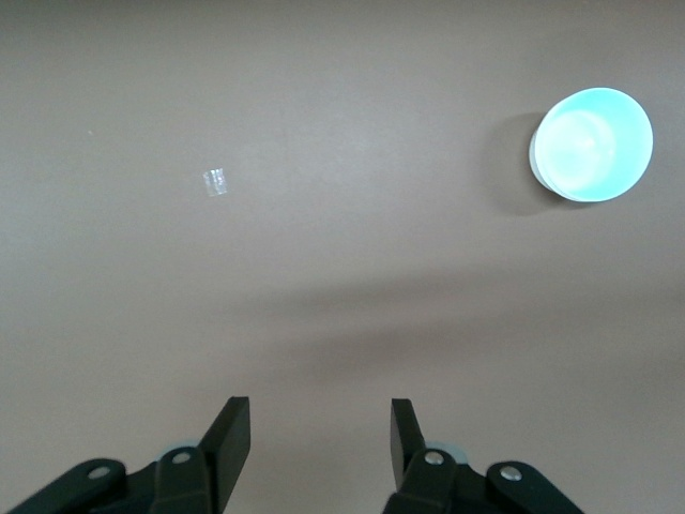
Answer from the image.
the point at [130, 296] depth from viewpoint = 519 mm.
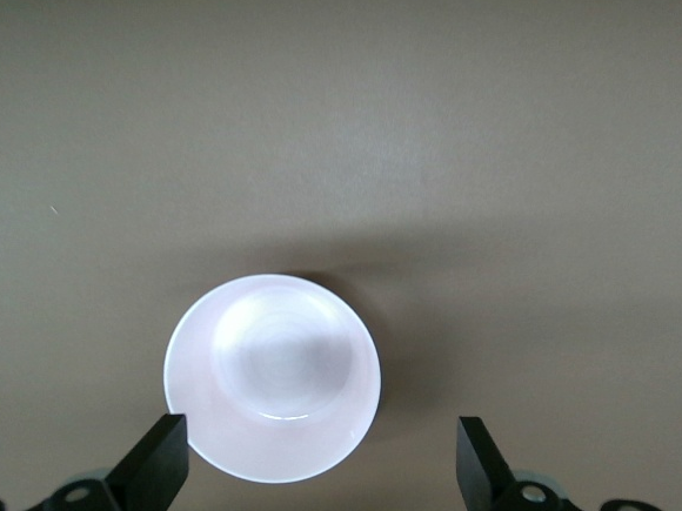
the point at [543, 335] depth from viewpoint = 289 mm.
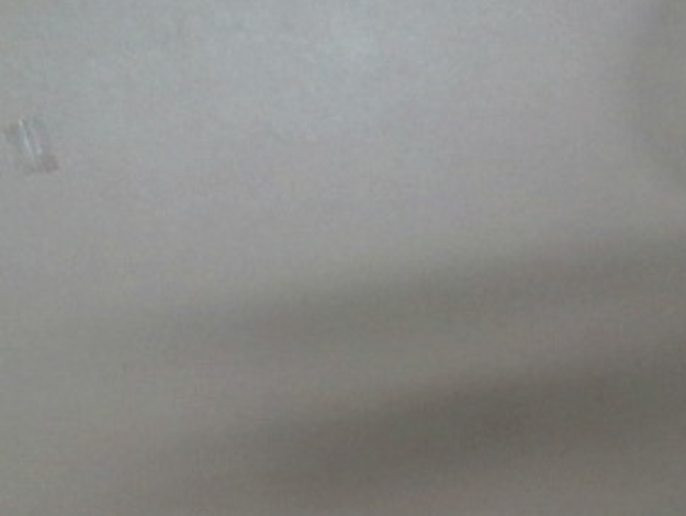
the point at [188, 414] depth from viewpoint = 523 mm.
